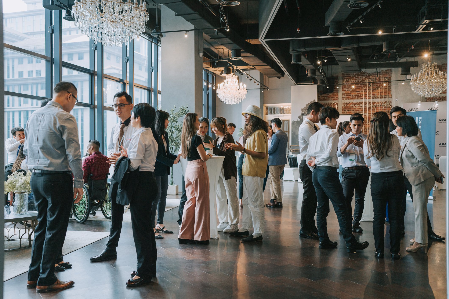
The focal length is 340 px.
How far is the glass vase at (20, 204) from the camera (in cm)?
385.9
